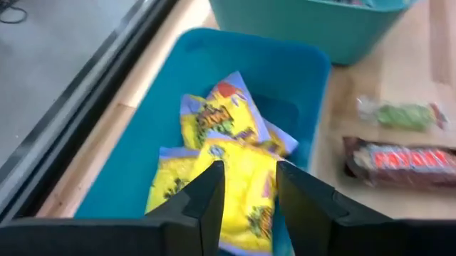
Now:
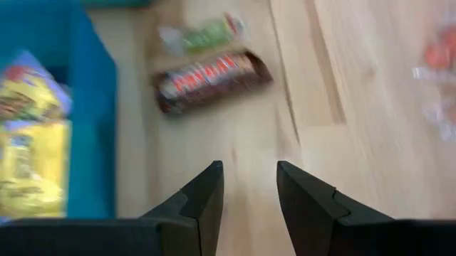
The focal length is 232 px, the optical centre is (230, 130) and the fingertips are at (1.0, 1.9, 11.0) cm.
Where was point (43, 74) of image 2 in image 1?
[247, 98]
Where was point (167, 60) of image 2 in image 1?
[355, 124]
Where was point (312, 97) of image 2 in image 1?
out of view
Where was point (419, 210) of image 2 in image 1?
out of view
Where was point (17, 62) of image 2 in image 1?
[228, 80]
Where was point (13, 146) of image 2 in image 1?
[208, 152]
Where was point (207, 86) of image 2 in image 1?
[413, 173]
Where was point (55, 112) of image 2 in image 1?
[249, 136]
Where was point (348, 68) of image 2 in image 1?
out of view
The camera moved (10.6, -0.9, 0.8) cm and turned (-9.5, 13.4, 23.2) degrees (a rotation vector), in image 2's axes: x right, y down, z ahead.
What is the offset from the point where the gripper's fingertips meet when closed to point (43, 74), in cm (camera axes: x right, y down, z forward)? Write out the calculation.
In image 1: (247, 98)
Lens distortion: small
Corrected for the turn = (247, 98) rotated by (9.5, -13.4, -23.2) degrees = (170, 64)
Parallax in x = 170 − 43 = 127 px
Pixels from centre = 170 − 230 = -60 px
Depth = (focal length × move right − pixels from centre × move ahead) / parallax = (232 × 10.6 − (-60) × 0.8) / 127 = (2459.2 − (-48)) / 127 = 2507.2 / 127 = 19.7 cm
Right of the camera ≈ -16.1 cm
Down from the camera ≈ -4.9 cm
From the fingertips = (right, down, depth) − fingertips = (-16.1, -4.9, 19.7) − (1.0, 1.9, 11.0) = (-17.1, -6.8, 8.7) cm
Would closing now pinch that exact spot? no
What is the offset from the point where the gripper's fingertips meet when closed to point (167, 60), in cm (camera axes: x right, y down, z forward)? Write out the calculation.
In image 1: (355, 124)
Lens distortion: small
Corrected for the turn = (355, 124) rotated by (9.5, -13.4, -23.2) degrees = (277, 52)
Parallax in x = 277 − 167 = 110 px
Pixels from centre = 277 − 230 = 47 px
Depth = (focal length × move right − pixels from centre × move ahead) / parallax = (232 × 10.6 − 47 × 0.8) / 110 = (2459.2 − 37.6) / 110 = 2421.6 / 110 = 22.0 cm
Right of the camera = (x − centre x) × depth / focal length = (167 − 230) × 22.0 / 232 = -6.0 cm
Down from the camera = (y − centre y) × depth / focal length = (60 − 130) × 22.0 / 232 = -6.6 cm
From the fingertips = (right, down, depth) − fingertips = (-6.0, -6.6, 22.0) − (1.0, 1.9, 11.0) = (-7.0, -8.5, 11.0) cm
Would closing now pinch that exact spot? no
